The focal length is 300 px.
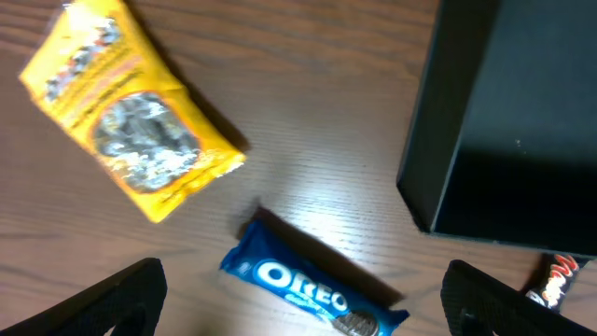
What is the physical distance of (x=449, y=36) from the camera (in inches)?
7.84

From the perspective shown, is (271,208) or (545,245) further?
(271,208)

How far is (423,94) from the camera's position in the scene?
0.235m

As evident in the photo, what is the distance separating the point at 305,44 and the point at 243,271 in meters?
0.196

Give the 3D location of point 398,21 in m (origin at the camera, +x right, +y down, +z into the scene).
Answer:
(0.072, -0.108, 0.221)

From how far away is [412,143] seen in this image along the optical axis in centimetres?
24.6

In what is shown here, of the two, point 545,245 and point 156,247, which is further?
point 156,247

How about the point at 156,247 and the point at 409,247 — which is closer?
the point at 409,247

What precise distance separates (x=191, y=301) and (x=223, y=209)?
0.127 m

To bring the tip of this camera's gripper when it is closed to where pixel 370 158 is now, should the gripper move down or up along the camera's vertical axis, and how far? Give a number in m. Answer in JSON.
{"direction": "up", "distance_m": 0.042}

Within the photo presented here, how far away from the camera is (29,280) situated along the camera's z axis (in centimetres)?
34.3

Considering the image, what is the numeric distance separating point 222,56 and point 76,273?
11.59 inches

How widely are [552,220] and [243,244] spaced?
0.807 feet

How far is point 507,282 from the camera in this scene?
11.50 inches

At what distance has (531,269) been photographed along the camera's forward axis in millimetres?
285

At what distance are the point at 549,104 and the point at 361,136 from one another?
14.5 cm

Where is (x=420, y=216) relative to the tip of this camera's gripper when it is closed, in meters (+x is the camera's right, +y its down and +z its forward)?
(0.083, -0.001, 0.113)

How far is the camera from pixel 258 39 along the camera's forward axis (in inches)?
9.21

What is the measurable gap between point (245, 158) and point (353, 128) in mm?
97

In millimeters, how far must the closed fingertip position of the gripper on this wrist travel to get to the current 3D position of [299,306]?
205

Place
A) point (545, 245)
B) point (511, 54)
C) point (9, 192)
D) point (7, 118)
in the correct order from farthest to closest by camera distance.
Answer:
point (9, 192) → point (7, 118) → point (511, 54) → point (545, 245)

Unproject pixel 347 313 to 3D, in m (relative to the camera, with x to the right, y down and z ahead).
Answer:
(0.042, 0.130, 0.270)

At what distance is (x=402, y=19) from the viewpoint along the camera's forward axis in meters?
0.221

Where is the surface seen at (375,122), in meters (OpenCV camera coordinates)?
(0.061, -0.037, 0.249)

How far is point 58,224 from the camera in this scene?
312 mm

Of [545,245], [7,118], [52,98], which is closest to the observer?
[545,245]

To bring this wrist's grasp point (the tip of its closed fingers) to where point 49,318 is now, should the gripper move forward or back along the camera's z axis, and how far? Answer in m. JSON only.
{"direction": "back", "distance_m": 0.035}
